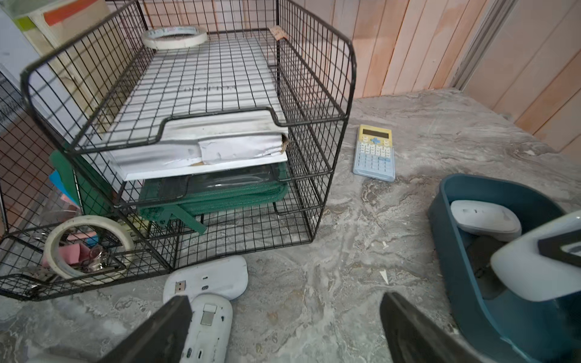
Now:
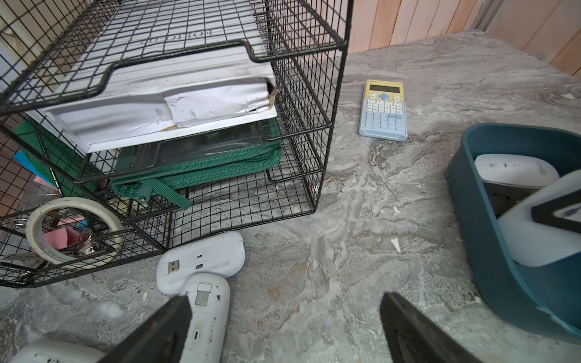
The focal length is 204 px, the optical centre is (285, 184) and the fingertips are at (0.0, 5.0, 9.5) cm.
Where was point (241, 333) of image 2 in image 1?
[240, 355]
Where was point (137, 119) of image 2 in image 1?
[172, 156]
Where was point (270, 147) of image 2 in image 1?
[278, 184]
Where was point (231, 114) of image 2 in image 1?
[250, 156]
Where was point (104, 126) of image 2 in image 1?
[144, 160]
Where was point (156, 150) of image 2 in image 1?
[184, 182]
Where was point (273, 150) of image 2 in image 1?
[280, 186]
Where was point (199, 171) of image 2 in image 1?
[215, 200]
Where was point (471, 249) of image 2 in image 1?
[449, 283]
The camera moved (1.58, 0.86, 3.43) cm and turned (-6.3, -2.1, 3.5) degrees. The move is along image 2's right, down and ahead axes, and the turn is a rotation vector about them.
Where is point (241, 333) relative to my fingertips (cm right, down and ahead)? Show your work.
In image 1: (240, 355)
Lens distortion: small
With the camera's turn undone = (240, 355) rotated by (6.3, 2.1, -3.5) degrees = (260, 321)
Disparity in x = 260 - 241 = 19 px
Pixels from centre = 260 - 285 = -25 px
Depth = (focal length * move right - pixels from centre * move ahead) / disparity = (204 * 1.58 - (-25) * 3.43) / 19 = (322.32 - (-85.75)) / 19 = 408.07 / 19 = 21.5 cm
Right of the camera ~ -4.7 cm
Down from the camera ~ 14.7 cm
Offset = (right, down, depth) - fingertips = (-4.7, 14.7, 21.5) - (0.0, 5.0, 9.5) = (-4.7, 9.7, 12.0) cm
If I closed now, would that point be between the fingertips? no
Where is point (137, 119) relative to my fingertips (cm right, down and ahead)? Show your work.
In image 1: (172, 156)
Lens distortion: small
With the camera's turn undone = (172, 156) rotated by (6.3, 2.1, -3.5) degrees = (177, 140)
Disparity in x = 177 - 137 = 40 px
Pixels from centre = 177 - 285 = -108 px
Depth = (focal length * move right - pixels from centre * move ahead) / disparity = (204 * 1.58 - (-108) * 3.43) / 40 = (322.32 - (-370.44)) / 40 = 692.76 / 40 = 17.3 cm
Right of the camera ~ -12.6 cm
Down from the camera ~ -5.2 cm
Offset = (right, down, depth) - fingertips = (-12.6, -5.2, 17.3) - (0.0, 5.0, 9.5) = (-12.6, -10.2, 7.8) cm
If I closed now, would that point be between the fingertips? no
